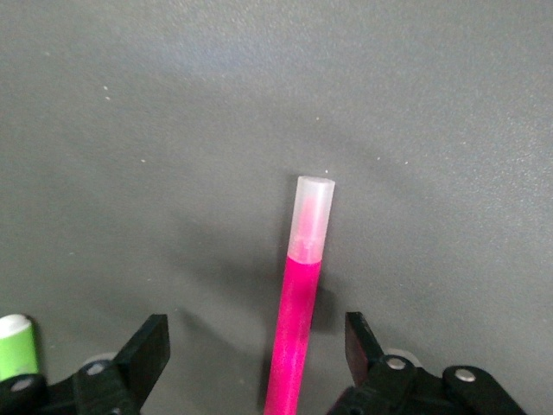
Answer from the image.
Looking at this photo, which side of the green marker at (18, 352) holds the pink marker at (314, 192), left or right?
right
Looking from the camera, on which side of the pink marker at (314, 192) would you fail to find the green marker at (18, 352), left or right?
right
